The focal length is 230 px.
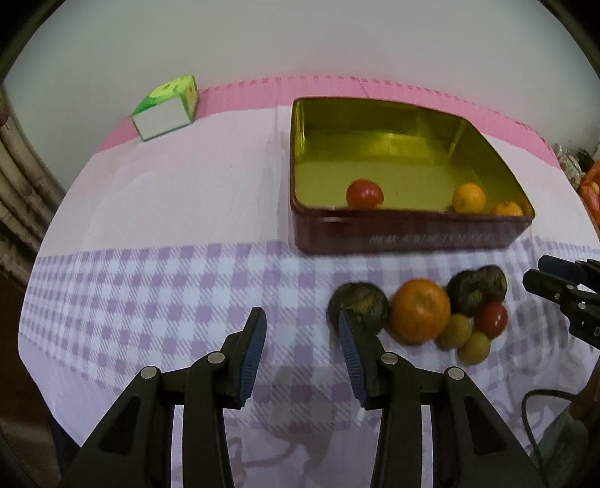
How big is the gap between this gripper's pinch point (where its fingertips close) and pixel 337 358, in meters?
0.041

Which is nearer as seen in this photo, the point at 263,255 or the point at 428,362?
the point at 428,362

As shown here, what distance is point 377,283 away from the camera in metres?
0.162

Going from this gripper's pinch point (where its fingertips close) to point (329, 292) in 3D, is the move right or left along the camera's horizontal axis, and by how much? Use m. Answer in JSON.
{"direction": "right", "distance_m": 0.020}

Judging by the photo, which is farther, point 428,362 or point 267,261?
point 267,261

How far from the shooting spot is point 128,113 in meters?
0.381

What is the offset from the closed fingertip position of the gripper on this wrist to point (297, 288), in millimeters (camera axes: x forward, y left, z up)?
(32, 2, 10)

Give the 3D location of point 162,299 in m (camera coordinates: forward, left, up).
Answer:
(0.160, 0.111, -0.037)

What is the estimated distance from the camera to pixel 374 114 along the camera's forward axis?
9.30 inches

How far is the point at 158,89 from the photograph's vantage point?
272 millimetres

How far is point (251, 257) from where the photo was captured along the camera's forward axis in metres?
0.176

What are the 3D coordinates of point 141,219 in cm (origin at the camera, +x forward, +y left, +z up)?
(20.4, 17.0, 3.6)

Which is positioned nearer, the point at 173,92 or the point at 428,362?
the point at 428,362

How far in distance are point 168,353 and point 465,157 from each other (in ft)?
1.300

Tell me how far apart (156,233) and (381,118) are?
0.937 feet

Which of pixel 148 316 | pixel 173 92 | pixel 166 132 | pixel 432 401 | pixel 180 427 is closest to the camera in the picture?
pixel 432 401

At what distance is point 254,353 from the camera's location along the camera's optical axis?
9.3 centimetres

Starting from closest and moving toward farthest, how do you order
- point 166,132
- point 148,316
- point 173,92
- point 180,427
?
point 180,427, point 148,316, point 173,92, point 166,132

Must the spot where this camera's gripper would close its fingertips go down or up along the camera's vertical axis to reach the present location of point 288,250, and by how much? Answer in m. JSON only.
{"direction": "up", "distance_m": 0.037}

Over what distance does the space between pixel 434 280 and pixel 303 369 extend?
0.119m

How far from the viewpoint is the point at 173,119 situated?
281 mm

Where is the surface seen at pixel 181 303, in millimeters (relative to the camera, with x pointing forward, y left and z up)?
(159, 92, -39)

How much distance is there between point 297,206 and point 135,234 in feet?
0.585

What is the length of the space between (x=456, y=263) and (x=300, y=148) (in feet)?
0.656

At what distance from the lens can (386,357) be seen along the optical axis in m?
0.075

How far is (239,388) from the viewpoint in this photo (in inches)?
2.61

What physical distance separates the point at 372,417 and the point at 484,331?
99 mm
